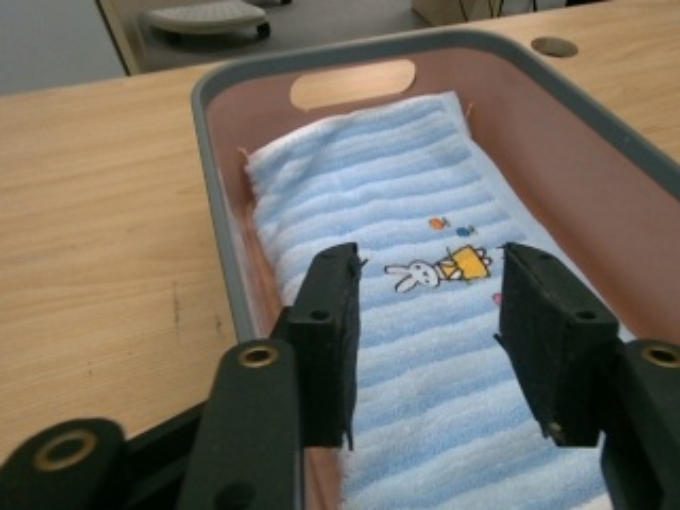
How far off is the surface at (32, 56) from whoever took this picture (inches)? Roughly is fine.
~47 inches
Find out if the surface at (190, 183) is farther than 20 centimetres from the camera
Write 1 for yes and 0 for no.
1
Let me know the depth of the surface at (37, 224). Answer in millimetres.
~316 millimetres
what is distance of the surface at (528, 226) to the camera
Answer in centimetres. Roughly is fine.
~26 centimetres
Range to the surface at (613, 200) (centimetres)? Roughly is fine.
~22 centimetres
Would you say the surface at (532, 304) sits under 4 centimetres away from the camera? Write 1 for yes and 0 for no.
0
